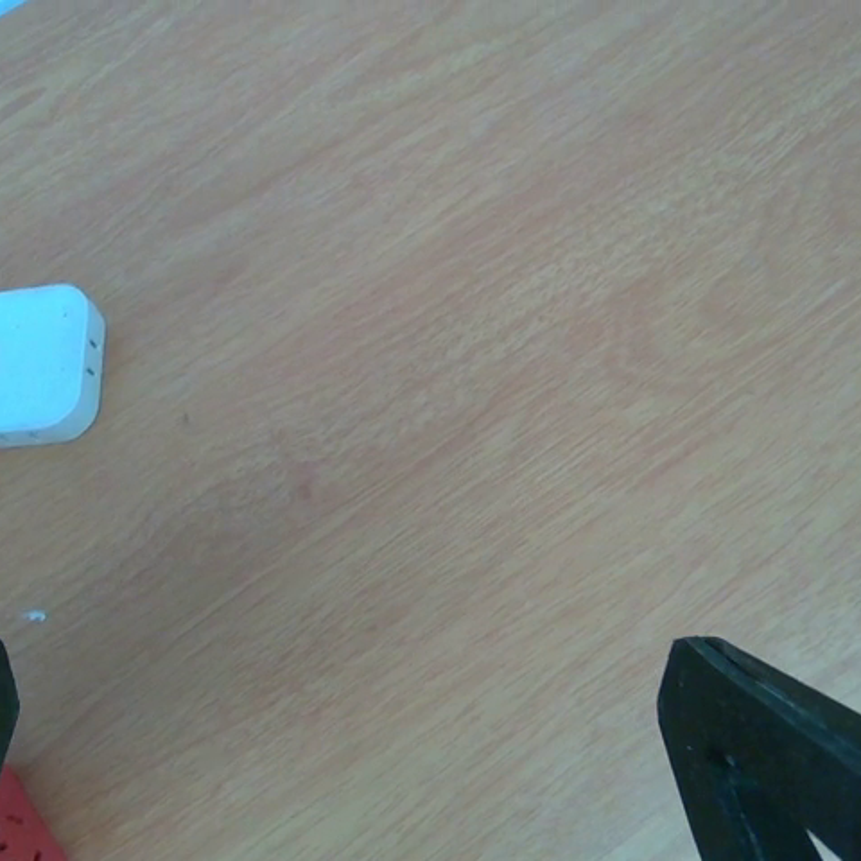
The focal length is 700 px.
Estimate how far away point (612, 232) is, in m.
0.280
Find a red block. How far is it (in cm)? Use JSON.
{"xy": [13, 834], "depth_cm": 21.4}
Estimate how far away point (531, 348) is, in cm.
26.8
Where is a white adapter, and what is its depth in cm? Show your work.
Pixel: (34, 348)
Endpoints: (24, 446), (37, 287)
Size in the image = √((37 − 24)² + (446 − 287)²) = 160 px
Actual size ≈ 6.7 cm
Distance from the camera = focal length × actual size / size in the image = 700 × 6.7 / 160 = 29.3 cm
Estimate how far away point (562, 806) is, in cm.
21.4
